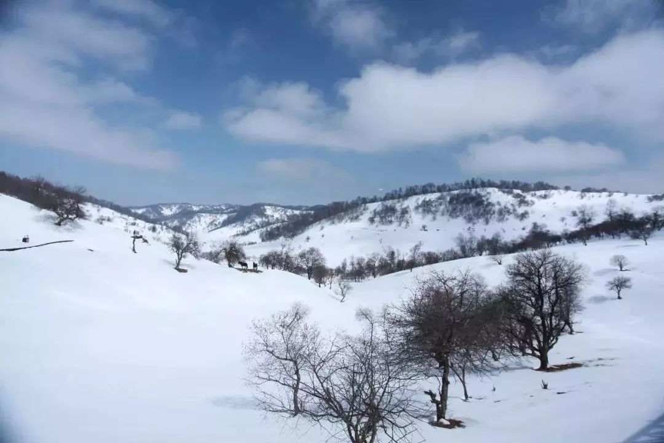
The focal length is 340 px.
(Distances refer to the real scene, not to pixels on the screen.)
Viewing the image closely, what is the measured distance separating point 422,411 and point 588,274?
7053 cm

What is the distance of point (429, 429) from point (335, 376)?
7.90m

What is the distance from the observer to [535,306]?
24.8 m

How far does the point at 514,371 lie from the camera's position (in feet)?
83.4

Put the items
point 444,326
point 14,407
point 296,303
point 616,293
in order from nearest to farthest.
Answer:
1. point 14,407
2. point 444,326
3. point 296,303
4. point 616,293

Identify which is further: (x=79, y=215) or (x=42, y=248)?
(x=79, y=215)

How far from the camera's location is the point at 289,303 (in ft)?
153

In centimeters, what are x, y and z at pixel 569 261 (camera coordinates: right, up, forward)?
(3407, -570, 4888)

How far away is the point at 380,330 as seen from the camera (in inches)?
1912

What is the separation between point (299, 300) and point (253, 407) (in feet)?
102

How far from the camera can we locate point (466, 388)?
2156 cm

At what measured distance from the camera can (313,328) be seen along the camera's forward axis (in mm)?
30125

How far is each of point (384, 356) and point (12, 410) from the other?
12.4 meters

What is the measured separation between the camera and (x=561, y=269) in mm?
26500

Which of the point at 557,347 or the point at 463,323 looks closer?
the point at 463,323

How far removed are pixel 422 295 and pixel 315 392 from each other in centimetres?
1229

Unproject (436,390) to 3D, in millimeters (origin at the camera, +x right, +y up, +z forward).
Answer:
(7003, -11275, 22719)

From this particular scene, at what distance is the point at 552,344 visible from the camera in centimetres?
2419

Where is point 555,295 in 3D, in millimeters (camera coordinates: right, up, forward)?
(16482, -5418, 25078)

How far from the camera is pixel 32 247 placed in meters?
34.4

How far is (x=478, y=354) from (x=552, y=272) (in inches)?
594

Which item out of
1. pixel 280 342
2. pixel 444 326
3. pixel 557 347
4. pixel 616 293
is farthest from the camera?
pixel 616 293

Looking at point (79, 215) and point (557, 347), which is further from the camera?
point (79, 215)
